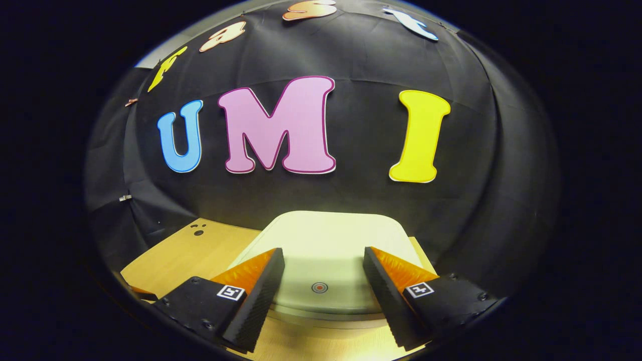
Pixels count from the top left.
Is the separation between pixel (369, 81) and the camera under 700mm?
Yes.
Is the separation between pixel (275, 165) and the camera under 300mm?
No.
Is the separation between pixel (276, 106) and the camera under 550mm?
Yes.
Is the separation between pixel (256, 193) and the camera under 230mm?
No.
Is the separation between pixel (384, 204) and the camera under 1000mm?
Yes.
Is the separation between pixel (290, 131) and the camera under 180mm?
No.
